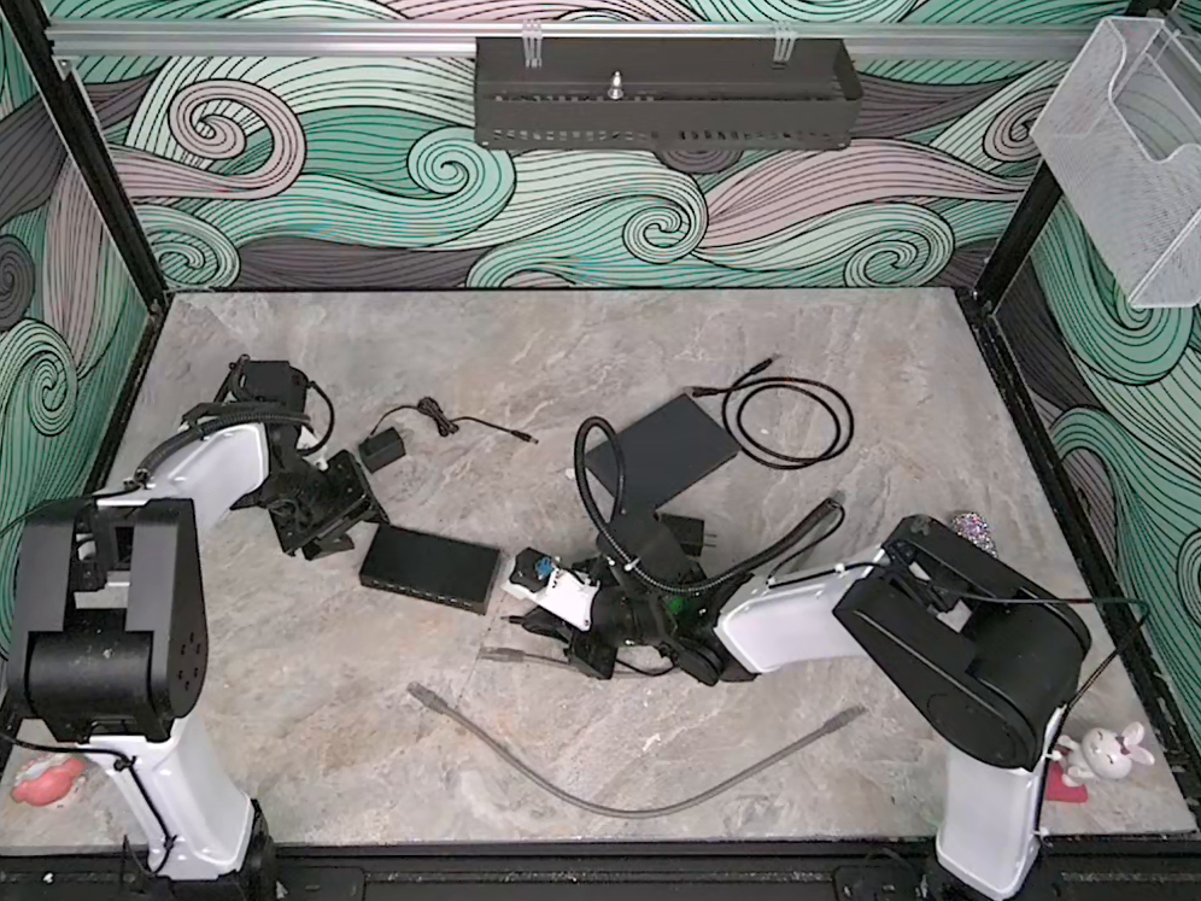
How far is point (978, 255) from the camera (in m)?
1.249
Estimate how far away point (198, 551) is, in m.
0.527
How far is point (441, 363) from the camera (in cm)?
117.2
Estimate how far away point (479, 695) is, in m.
0.879
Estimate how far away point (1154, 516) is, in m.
0.970
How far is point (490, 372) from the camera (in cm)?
116.7
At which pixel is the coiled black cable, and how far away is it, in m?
(736, 395), 1.132 m
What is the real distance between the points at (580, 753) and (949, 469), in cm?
56.3
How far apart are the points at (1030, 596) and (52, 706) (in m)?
0.569
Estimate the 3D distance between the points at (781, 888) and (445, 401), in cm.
63.9
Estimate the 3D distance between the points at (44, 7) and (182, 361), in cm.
44.3
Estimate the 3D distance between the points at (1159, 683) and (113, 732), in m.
1.017
